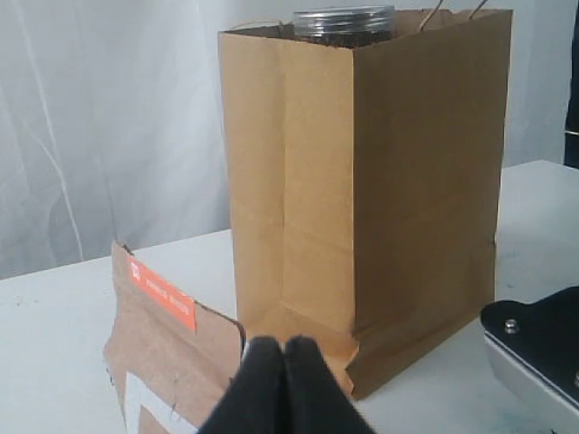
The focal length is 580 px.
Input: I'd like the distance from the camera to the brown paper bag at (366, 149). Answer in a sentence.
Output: The camera's distance to the brown paper bag at (366, 149) comes out to 35.5 centimetres.
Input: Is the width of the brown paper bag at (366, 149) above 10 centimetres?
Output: yes
